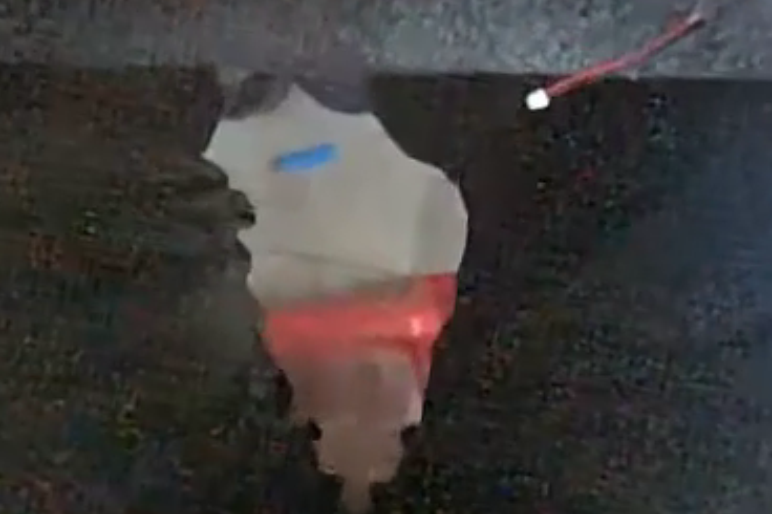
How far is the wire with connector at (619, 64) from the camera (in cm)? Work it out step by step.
Edge pixels: (526, 109), (709, 21)
Physical span: about 5.9 cm
Apparent span = sqrt((709 - 526)^2 + (109 - 21)^2) = 203 px
Focal length: about 1240 px
Depth = focal length * physical span / apparent span = 1240 * 5.9 / 203 = 36.0 cm
